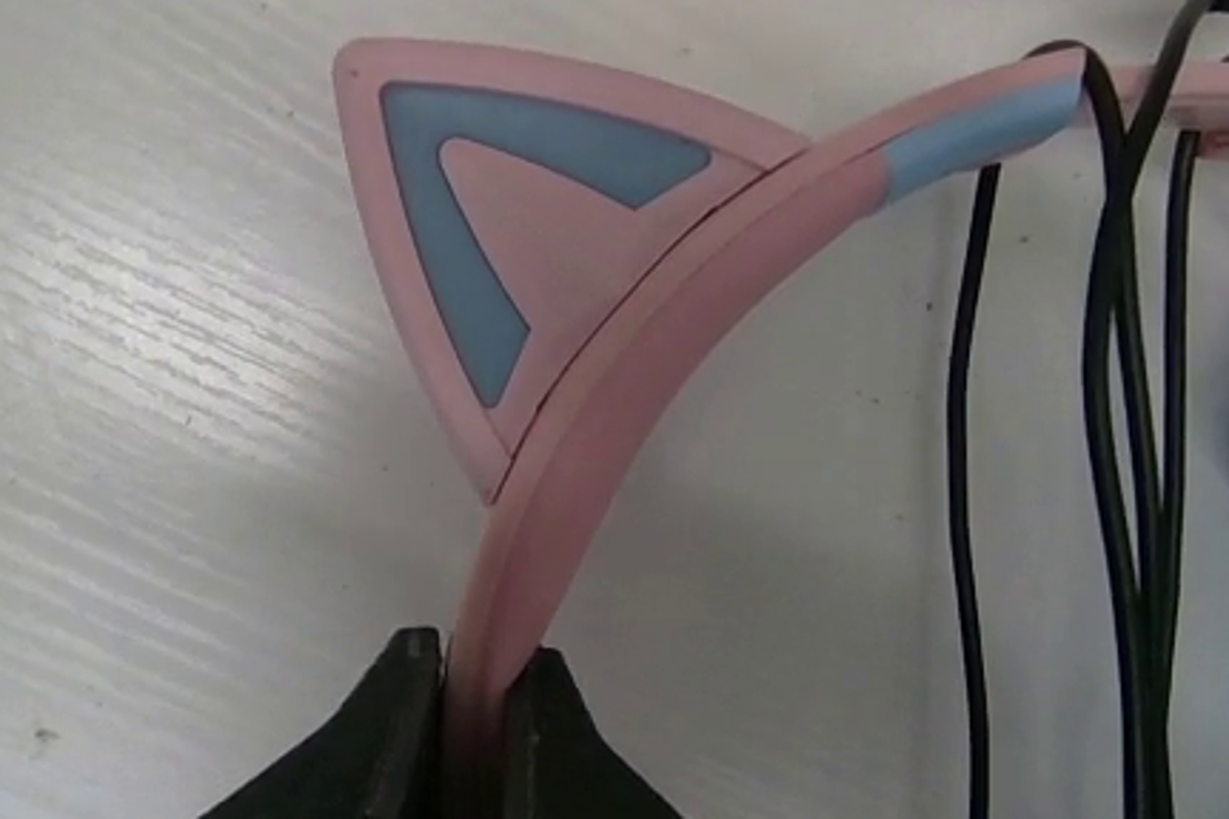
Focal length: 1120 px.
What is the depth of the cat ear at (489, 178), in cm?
12.1
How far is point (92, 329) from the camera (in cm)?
15.9
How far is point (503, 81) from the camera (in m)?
0.122
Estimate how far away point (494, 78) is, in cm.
12.2
